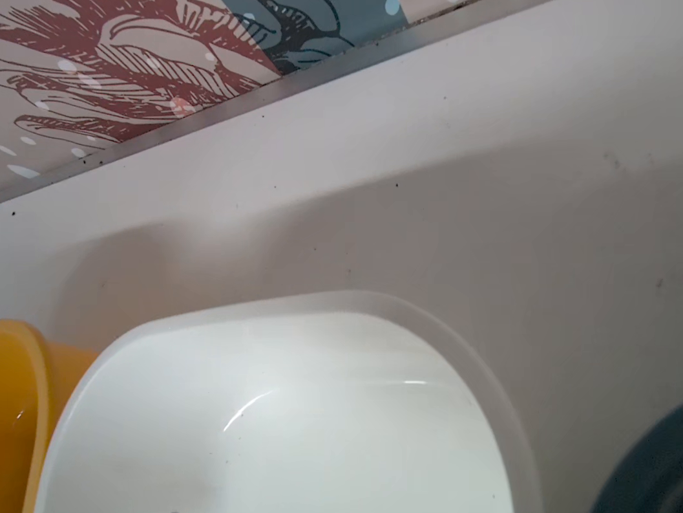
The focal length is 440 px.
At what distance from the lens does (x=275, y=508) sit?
0.175 m

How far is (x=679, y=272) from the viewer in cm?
12.0

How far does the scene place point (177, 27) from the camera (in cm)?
27.5

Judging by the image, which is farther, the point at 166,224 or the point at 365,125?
the point at 166,224

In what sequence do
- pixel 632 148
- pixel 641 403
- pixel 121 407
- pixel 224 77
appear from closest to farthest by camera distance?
pixel 641 403, pixel 632 148, pixel 121 407, pixel 224 77

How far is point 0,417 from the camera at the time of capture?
11.11 inches

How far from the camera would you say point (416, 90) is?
20.2 centimetres

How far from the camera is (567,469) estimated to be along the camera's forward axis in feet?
0.399

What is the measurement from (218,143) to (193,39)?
60 mm

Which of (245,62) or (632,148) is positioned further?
(245,62)

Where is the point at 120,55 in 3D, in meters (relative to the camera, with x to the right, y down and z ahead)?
(-0.131, -0.113, 0.299)

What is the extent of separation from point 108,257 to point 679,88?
308 millimetres

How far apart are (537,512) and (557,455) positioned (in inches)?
2.30

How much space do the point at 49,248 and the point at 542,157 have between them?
334mm

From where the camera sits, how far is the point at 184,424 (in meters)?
0.182

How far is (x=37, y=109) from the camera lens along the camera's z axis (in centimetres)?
35.5

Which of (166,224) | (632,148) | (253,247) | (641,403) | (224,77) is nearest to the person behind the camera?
(641,403)

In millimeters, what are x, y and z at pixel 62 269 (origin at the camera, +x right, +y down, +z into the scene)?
(-183, 10, 324)

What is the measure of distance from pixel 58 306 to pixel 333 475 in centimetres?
23.6

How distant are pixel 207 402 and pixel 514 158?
0.500ft

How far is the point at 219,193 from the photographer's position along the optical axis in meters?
0.257

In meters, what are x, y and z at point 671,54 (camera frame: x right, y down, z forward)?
(0.117, -0.067, 0.144)

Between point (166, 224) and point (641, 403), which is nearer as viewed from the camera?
point (641, 403)
